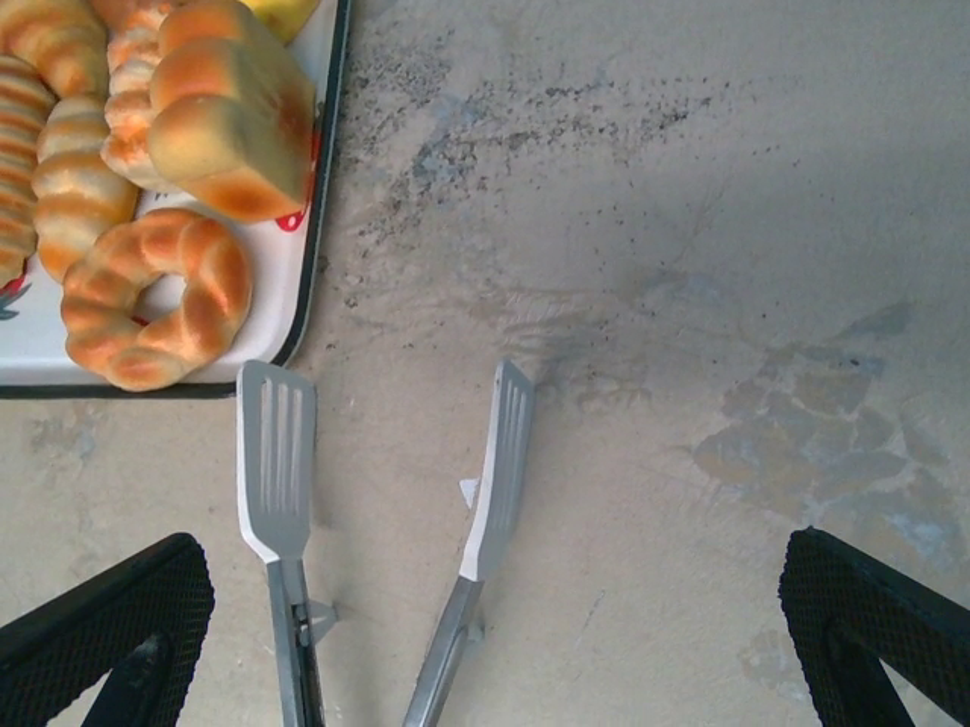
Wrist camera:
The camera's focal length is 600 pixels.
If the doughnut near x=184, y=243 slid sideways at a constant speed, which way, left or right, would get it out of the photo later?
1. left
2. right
2. right
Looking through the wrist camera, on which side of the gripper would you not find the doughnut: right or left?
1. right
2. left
1. right
